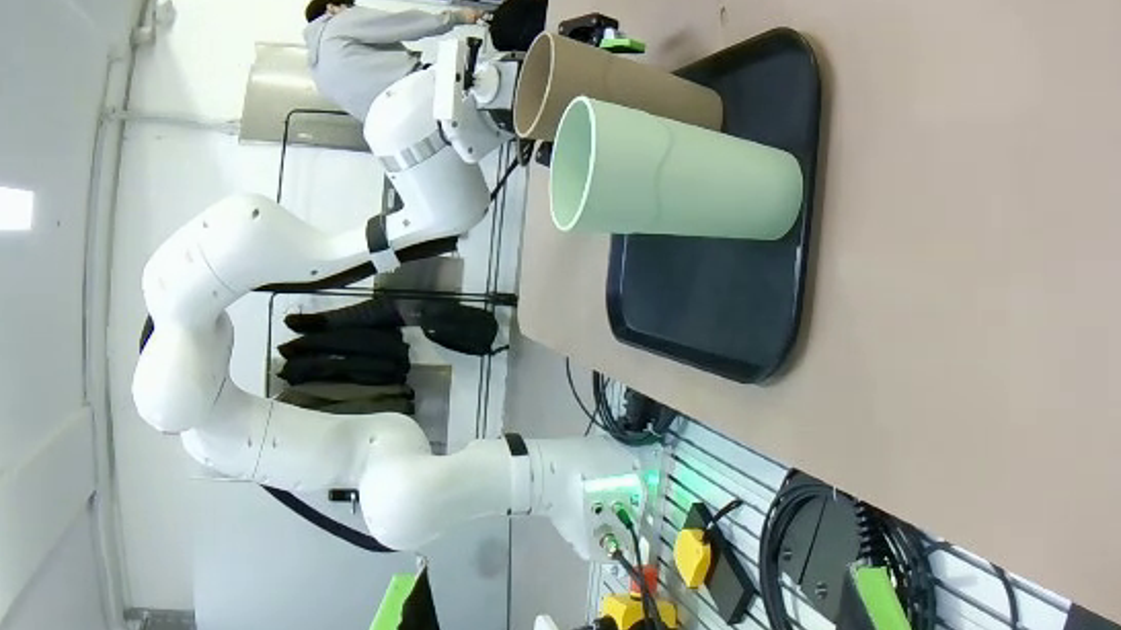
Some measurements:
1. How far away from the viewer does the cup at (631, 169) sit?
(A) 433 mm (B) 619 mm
A
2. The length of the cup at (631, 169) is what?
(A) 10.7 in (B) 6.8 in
B
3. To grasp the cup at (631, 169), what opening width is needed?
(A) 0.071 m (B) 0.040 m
A
